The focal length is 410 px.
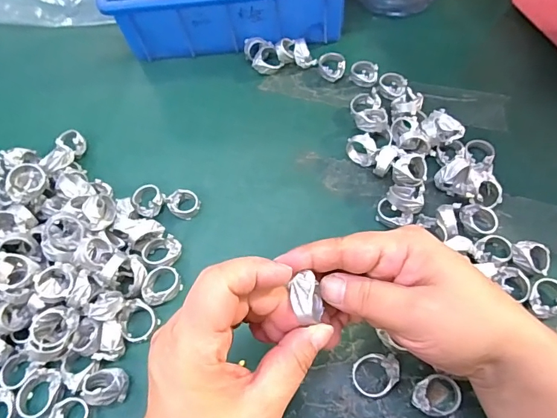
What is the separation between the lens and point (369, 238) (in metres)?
0.219

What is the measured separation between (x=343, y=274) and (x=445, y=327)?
59mm

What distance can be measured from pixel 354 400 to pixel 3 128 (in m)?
0.416

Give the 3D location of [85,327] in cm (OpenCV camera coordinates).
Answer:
(-13.8, 8.5, 30.1)

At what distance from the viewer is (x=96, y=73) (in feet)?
1.486

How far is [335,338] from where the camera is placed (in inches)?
9.60

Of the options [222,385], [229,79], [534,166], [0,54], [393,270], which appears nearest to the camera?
[222,385]

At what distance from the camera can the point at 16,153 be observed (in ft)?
1.186

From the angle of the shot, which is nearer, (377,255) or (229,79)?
(377,255)

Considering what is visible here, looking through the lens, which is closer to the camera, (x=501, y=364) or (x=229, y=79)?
(x=501, y=364)

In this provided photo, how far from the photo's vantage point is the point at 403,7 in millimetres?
444

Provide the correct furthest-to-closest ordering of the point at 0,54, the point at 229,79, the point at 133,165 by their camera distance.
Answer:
1. the point at 0,54
2. the point at 229,79
3. the point at 133,165

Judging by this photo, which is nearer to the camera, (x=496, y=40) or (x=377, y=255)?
(x=377, y=255)

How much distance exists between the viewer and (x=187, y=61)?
0.439m

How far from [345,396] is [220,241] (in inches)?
5.85

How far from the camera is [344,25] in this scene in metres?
0.441

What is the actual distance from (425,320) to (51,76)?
1.501 ft

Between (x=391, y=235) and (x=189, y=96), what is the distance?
0.928ft

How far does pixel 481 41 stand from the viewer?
1.337 ft

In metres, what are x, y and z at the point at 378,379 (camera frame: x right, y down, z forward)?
(0.068, 0.115, 0.276)

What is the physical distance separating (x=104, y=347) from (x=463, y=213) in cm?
28.2

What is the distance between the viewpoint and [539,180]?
13.16 inches

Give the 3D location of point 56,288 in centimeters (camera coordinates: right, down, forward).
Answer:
(-15.7, 5.6, 29.9)
